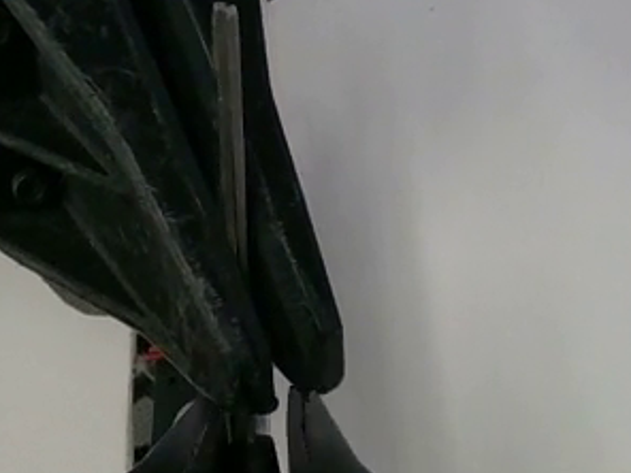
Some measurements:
The surface at (222, 131) lies at roughly eleven centimetres from the camera.
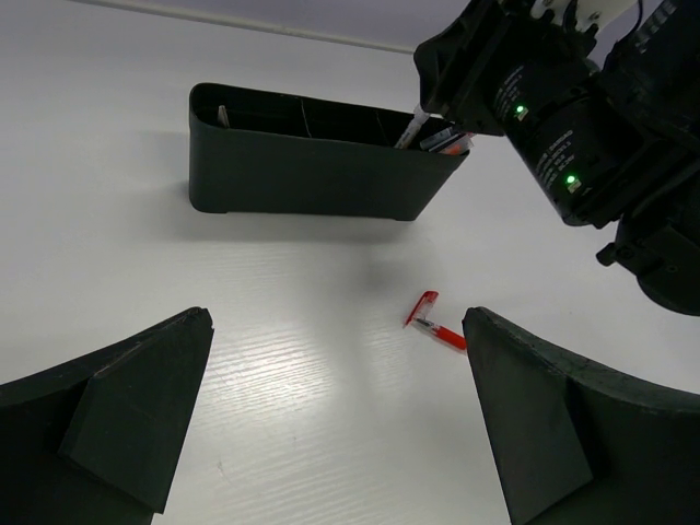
The surface at (592, 497) lies at roughly seven centimetres from the camera.
